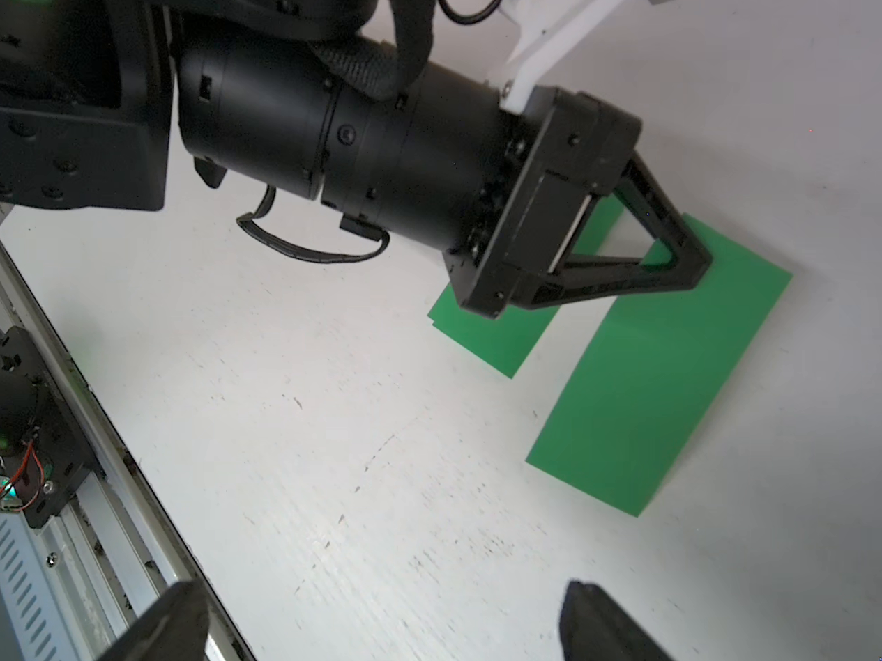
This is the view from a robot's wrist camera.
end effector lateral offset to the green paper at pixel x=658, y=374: Right by 12.6 centimetres.
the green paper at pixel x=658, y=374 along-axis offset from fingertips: 12.2 centimetres.
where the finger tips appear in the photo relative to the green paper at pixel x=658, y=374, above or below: Below.
